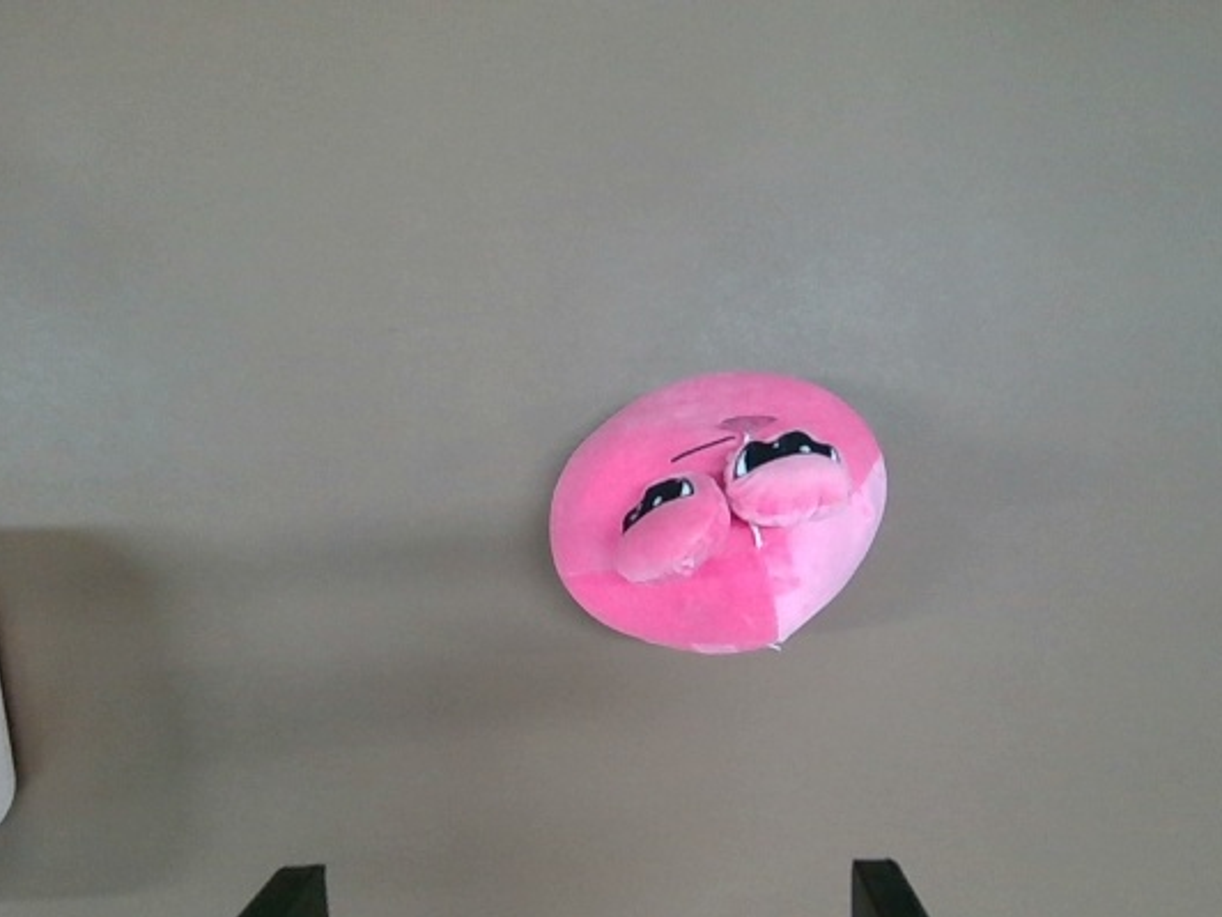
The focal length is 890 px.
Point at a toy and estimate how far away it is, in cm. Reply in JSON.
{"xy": [715, 515], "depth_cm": 39.2}
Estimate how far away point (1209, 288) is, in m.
0.53
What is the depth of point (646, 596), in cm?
45.6
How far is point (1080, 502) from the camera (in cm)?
55.4
